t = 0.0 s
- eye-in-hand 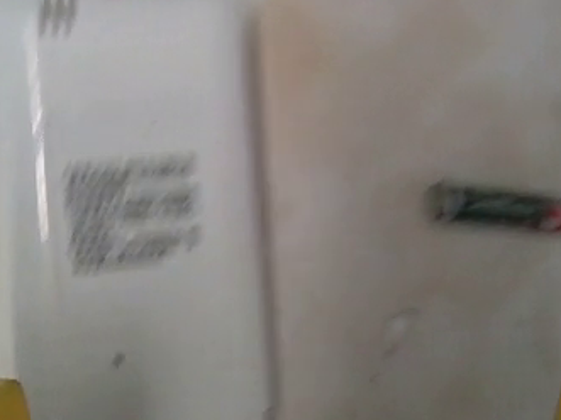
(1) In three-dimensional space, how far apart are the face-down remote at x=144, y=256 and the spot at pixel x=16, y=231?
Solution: around 0.025 meters
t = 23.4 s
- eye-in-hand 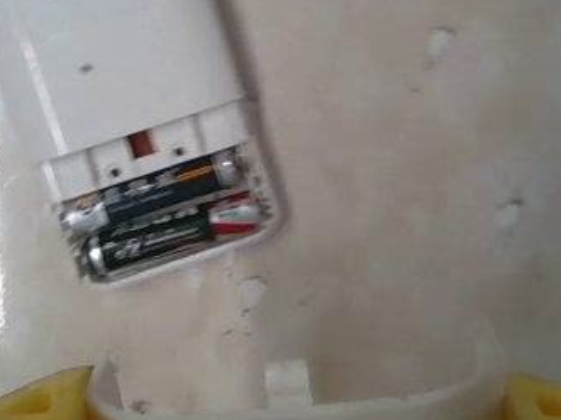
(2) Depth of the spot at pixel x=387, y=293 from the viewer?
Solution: around 0.184 meters
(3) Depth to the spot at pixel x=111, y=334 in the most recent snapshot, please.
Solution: around 0.178 meters
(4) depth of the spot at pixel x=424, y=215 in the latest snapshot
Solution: around 0.181 meters
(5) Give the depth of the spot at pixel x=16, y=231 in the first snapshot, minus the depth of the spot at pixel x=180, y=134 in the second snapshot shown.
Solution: -0.027 meters
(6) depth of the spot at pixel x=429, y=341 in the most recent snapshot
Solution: around 0.187 meters
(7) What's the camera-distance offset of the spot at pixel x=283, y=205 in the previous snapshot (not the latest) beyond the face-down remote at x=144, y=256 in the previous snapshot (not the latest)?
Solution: around 0.025 meters
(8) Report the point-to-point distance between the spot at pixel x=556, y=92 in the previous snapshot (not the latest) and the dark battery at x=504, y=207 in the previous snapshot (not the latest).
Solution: around 0.036 meters
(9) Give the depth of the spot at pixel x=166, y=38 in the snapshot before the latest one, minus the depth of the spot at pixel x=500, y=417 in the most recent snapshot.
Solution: 0.057 meters
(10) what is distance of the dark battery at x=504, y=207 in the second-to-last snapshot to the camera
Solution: around 0.177 meters
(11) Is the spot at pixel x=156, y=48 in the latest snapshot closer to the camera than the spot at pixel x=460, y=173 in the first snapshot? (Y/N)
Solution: Y
